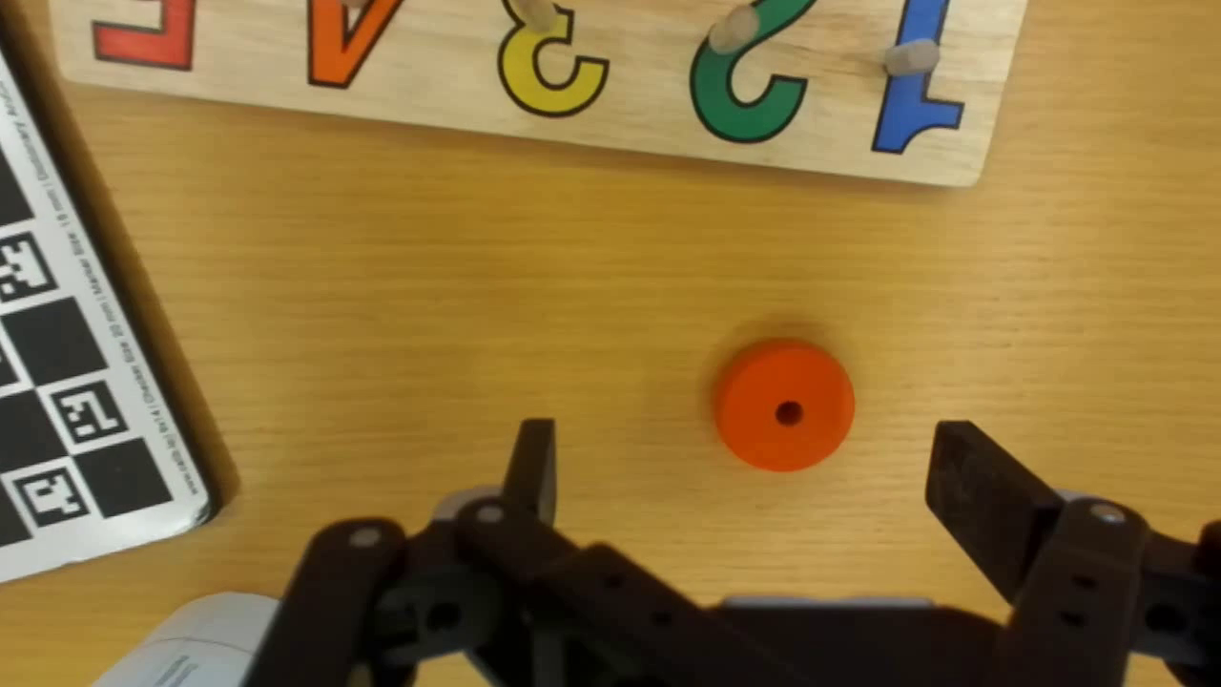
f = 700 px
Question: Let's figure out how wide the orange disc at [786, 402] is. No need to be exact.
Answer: I'd estimate 4 centimetres.

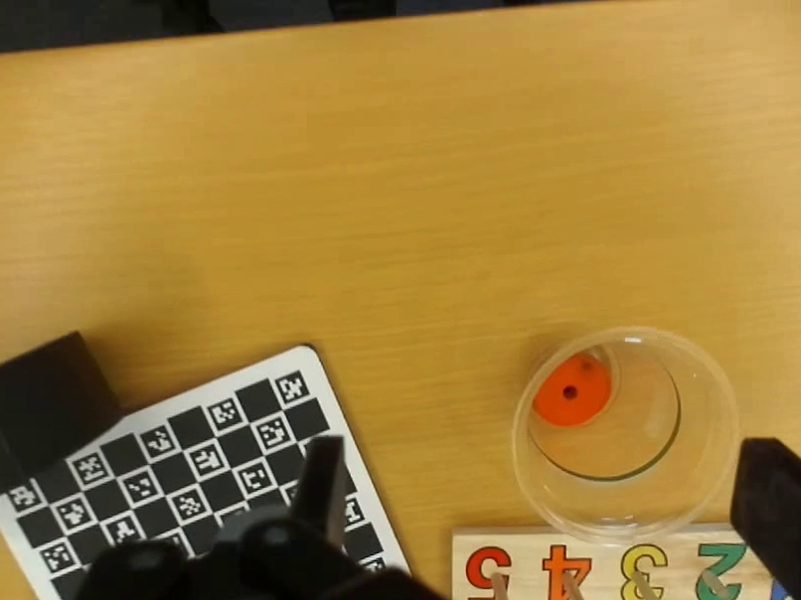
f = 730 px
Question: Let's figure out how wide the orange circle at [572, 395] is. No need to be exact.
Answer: I'd estimate 4 centimetres.

